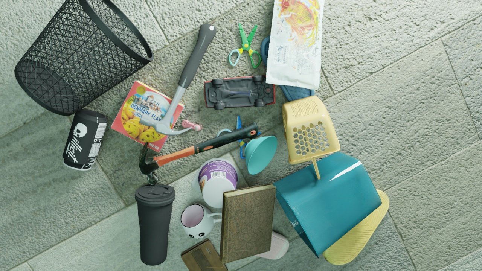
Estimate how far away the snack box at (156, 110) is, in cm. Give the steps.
Edges: (123, 102), (172, 128)
Real size across the view ≈ 14.7 cm
Size in the image = √((172 − 123)² + (128 − 102)²) = 55 px
Focal length ≈ 350 px
Distance from the camera = focal length × real size / size in the image = 350 × 14.7 / 55 = 93.5 cm
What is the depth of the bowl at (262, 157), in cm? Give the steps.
Edges: (260, 137), (260, 172)
Real size across the view ≈ 9.6 cm
Size in the image = 172 − 137 = 35 px
Distance from the camera = focal length × real size / size in the image = 350 × 9.6 / 35 = 96.0 cm
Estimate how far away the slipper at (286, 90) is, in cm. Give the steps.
Edges: (262, 40), (309, 96)
Real size across the view ≈ 19.3 cm
Size in the image = √((309 − 262)² + (96 − 40)²) = 73 px
Distance from the camera = focal length × real size / size in the image = 350 × 19.3 / 73 = 92.5 cm
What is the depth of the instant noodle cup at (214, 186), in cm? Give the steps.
Edges: (233, 164), (205, 202)
Real size across the view ≈ 12.6 cm
Size in the image = √((233 − 205)² + (202 − 164)²) = 47 px
Distance from the camera = focal length × real size / size in the image = 350 × 12.6 / 47 = 93.8 cm
